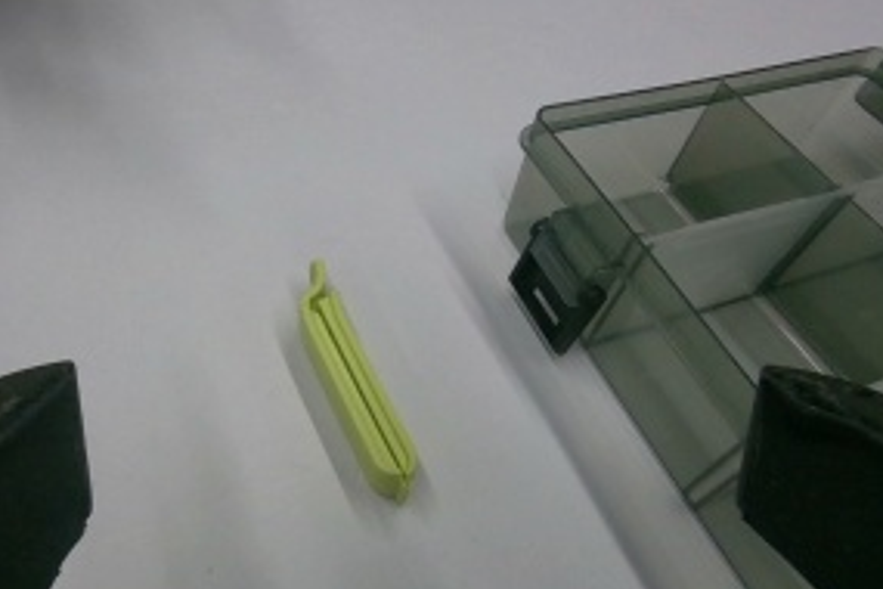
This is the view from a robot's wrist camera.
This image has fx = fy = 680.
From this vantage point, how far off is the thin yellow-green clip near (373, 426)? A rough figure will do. ~15cm
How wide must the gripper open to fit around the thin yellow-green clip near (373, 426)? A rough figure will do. ~1cm
